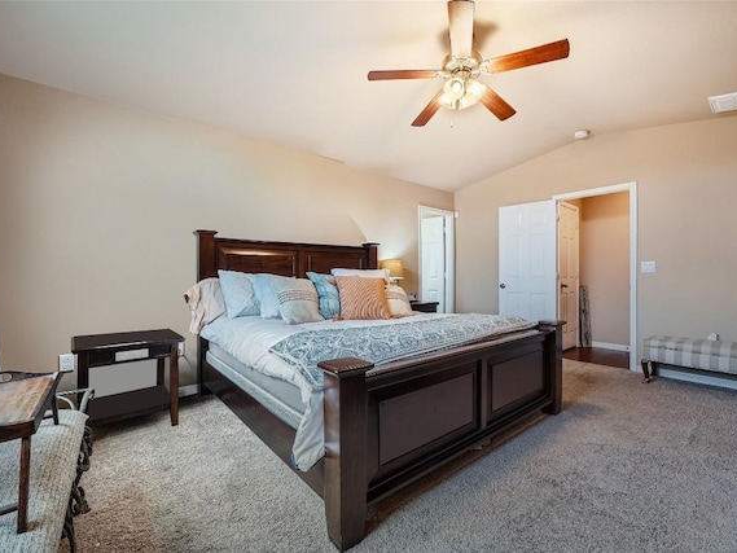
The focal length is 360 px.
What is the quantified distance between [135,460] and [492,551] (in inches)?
77.7

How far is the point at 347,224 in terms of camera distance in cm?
426

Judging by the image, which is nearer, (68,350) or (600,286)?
(68,350)

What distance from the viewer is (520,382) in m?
2.39

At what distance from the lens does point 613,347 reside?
511cm

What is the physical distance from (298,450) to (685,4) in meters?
3.27

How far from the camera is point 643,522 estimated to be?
1.52 metres

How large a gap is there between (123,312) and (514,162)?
468 centimetres

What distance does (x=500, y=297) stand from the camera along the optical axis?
504 centimetres

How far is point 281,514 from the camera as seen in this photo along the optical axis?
5.37 ft

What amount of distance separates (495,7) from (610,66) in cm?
121

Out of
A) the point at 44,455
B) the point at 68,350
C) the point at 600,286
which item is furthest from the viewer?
the point at 600,286

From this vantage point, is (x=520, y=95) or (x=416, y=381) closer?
(x=416, y=381)

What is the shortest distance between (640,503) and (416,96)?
3.13 m

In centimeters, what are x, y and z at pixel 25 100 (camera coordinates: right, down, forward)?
(-233, -120, 251)

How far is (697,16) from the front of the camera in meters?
2.17

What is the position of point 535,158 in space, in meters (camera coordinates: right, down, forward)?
(2.21, -1.55, 4.67)

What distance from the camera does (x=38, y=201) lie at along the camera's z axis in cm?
255

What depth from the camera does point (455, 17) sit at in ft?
6.52

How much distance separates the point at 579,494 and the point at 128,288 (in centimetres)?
330

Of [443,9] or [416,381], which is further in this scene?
[443,9]

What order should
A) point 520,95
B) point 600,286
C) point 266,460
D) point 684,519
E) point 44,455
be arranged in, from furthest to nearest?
1. point 600,286
2. point 520,95
3. point 266,460
4. point 684,519
5. point 44,455

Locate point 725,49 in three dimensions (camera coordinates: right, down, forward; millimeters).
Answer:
(2472, -1565, 2407)
